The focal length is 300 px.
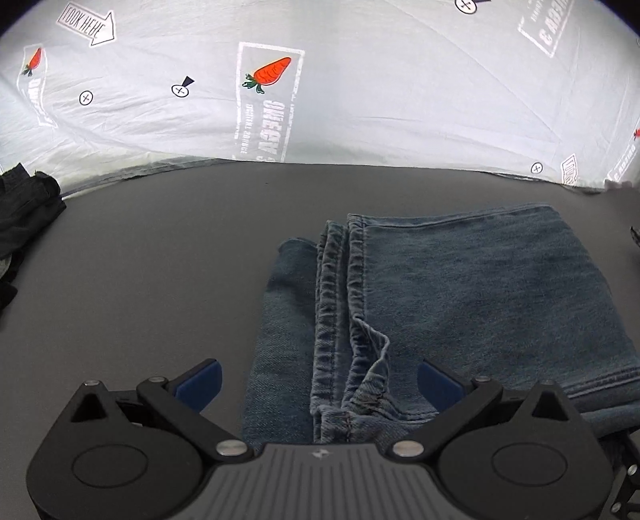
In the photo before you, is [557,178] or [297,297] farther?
[557,178]

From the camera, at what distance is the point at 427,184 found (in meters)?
0.420

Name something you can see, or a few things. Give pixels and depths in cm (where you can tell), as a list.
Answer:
- folded jeans (460, 304)
- dark garment (24, 208)
- grey table (160, 260): 31.7 cm
- carrot-printed white sheet (360, 100): 34.6 cm

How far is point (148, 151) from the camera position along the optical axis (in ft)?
1.414

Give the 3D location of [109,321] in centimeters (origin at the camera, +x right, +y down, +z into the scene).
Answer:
(-22.3, 3.4, 26.0)

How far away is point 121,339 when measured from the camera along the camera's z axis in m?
0.248

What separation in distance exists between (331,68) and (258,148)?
0.587 ft

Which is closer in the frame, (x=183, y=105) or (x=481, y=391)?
(x=481, y=391)

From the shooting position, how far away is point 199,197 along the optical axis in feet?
1.319

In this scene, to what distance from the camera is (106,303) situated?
0.904 ft

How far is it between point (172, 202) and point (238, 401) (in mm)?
326

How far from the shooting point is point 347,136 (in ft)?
1.328

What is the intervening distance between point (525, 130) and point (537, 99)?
2.53 inches

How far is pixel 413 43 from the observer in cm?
26.4

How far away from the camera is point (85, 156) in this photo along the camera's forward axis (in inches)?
16.59

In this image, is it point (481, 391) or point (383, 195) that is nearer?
point (481, 391)

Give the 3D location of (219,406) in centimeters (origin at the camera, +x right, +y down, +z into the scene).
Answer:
(-7.8, 9.1, 21.2)

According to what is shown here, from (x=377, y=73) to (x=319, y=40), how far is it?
0.282 ft
